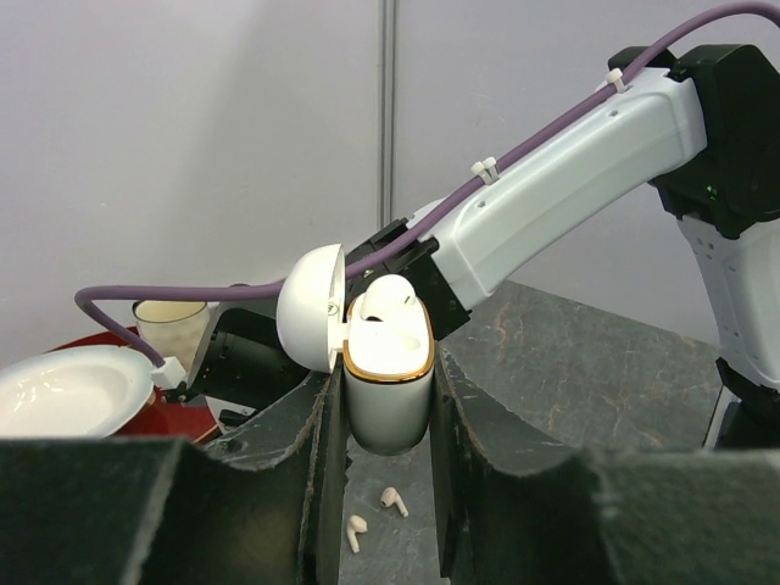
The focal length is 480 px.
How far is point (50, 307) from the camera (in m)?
0.643
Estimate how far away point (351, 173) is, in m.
1.011
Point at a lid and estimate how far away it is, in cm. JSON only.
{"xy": [310, 307], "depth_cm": 11.7}
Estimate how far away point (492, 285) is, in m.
0.290
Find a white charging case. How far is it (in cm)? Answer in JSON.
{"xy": [388, 352], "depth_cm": 11.7}
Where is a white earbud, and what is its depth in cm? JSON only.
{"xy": [391, 496], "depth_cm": 45.6}
